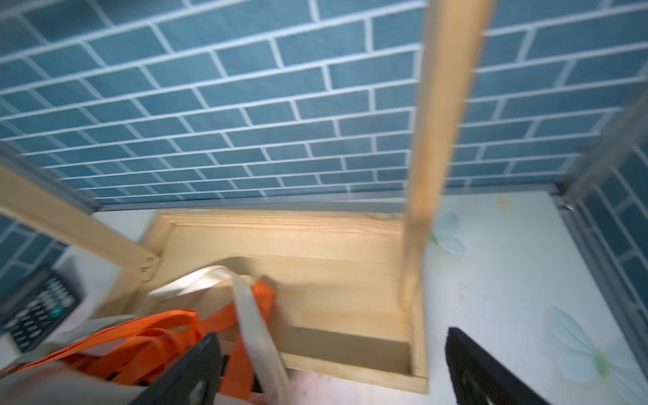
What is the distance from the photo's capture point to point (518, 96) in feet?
1.062

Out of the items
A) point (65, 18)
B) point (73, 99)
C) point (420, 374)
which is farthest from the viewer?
point (73, 99)

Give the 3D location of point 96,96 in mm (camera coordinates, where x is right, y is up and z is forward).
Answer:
(-401, 184, 394)

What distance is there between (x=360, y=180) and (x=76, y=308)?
65.6 centimetres

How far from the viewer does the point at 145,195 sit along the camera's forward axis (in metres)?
0.625

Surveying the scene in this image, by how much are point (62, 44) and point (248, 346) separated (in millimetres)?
486

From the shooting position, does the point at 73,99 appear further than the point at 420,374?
Yes

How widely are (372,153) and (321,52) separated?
0.617 feet

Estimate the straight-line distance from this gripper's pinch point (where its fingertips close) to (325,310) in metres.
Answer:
0.303

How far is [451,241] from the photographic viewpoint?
40.7cm

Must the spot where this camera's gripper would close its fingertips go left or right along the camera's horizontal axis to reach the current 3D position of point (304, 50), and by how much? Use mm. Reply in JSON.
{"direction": "left", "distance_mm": 31}

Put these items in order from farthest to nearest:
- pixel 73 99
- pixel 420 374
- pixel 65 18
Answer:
pixel 73 99
pixel 65 18
pixel 420 374

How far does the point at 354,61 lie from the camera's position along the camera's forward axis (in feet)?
1.020

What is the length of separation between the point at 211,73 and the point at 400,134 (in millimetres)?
317

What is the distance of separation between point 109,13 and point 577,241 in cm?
75.4

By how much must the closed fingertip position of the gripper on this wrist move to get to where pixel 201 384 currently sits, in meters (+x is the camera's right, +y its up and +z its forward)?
(-0.042, -0.003, -0.020)

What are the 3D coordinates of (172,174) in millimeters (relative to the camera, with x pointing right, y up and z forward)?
(-368, 79, 543)

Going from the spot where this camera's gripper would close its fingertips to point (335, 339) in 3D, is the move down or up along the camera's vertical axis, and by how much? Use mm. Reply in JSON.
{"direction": "down", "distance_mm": 138}

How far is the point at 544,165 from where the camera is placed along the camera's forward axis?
1.365 feet

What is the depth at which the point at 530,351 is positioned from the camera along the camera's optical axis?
305 millimetres

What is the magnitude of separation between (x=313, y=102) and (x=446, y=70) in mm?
305

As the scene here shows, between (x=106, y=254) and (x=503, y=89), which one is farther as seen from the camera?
(x=106, y=254)

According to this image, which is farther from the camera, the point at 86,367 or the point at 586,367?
the point at 86,367

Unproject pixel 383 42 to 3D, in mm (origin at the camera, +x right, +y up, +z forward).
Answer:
(73, 200, 291)

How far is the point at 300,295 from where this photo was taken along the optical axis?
40.1 cm

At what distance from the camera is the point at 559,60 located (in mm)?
286

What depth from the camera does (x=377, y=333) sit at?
34.7cm
